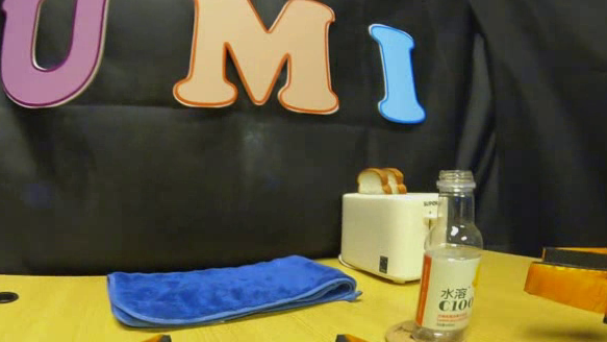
From where the camera stands, is the point at (135, 117) or the point at (434, 53) closer?
[A] the point at (434, 53)
[B] the point at (135, 117)
B
how far away is the point at (135, 117) from the point at (434, 53)
[A] 20.0 cm
[B] 152.4 cm
[C] 77.5 cm
[D] 39.4 cm
C
Answer this for the image: the point at (249, 244) closer to the camera than the point at (183, 283)?
[A] No
[B] Yes
A
Judging from the image, how far is the point at (179, 127) from the point at (73, 296)?
[A] 17.3 cm
[B] 8.2 cm
[C] 36.4 cm
C
From the camera's point of view, which is nearer: the point at (179, 127) or the point at (73, 296)?
[A] the point at (179, 127)
[B] the point at (73, 296)
B
Say the depth of the point at (321, 117).
[A] 39.5 cm
[B] 67.0 cm
B
